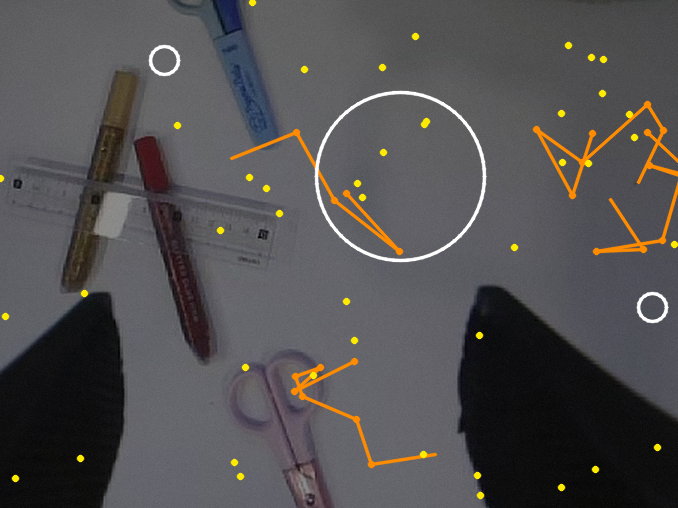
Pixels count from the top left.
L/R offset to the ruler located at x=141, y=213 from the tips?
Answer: 0.078 m to the left.
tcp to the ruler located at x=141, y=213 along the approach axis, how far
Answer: 0.270 m.
